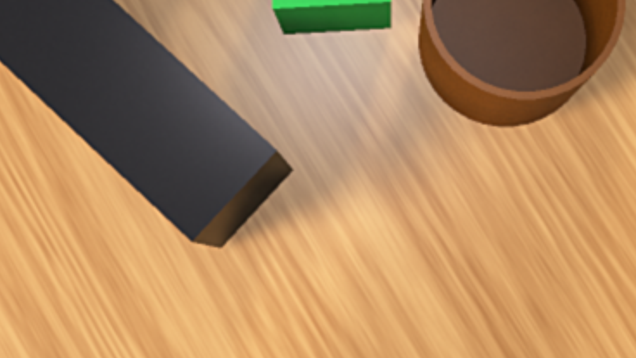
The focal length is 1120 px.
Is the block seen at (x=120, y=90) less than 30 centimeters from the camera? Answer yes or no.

no

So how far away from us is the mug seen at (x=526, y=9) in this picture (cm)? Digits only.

51.2

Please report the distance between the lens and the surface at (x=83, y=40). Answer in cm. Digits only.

44.8

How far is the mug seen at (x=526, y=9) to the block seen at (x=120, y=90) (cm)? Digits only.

19.1

